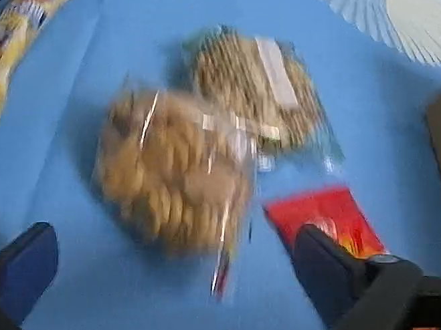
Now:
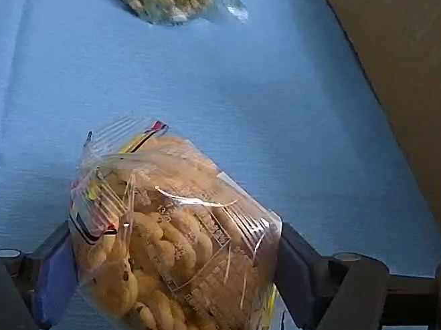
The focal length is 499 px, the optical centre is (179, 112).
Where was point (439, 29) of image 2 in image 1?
out of view
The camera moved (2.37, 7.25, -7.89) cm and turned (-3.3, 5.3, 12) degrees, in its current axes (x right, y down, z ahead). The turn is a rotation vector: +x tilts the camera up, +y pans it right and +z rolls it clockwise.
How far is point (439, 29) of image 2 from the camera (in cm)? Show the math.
In image 1: out of view, so can't triangulate
Depth ≈ 30.7 cm
